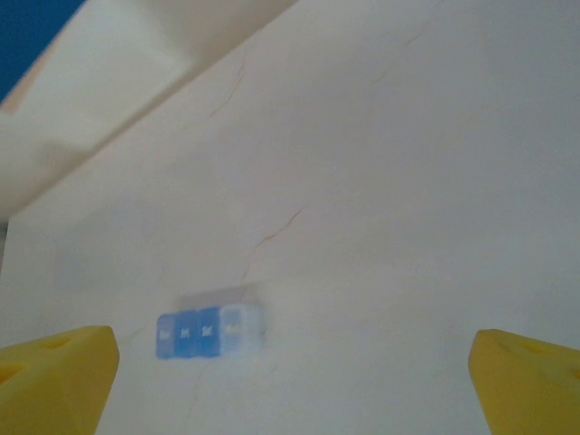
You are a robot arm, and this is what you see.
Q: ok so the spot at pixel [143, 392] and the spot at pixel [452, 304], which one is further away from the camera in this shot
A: Between the spot at pixel [143, 392] and the spot at pixel [452, 304], the greater distance from the camera belongs to the spot at pixel [143, 392].
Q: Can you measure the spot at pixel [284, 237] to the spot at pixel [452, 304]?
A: From the spot at pixel [284, 237] to the spot at pixel [452, 304] it is 5.5 in.
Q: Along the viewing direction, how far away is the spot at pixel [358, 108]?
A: The estimated depth of the spot at pixel [358, 108] from the camera is 11.2 in.
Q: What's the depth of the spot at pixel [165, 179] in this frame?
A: The range from the camera to the spot at pixel [165, 179] is 16.7 in.
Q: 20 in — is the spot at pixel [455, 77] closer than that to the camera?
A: yes
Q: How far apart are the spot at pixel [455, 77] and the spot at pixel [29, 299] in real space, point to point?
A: The spot at pixel [455, 77] and the spot at pixel [29, 299] are 26.9 in apart.
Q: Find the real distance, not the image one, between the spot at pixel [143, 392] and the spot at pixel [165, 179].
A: The segment joining the spot at pixel [143, 392] and the spot at pixel [165, 179] has a length of 9.2 in.
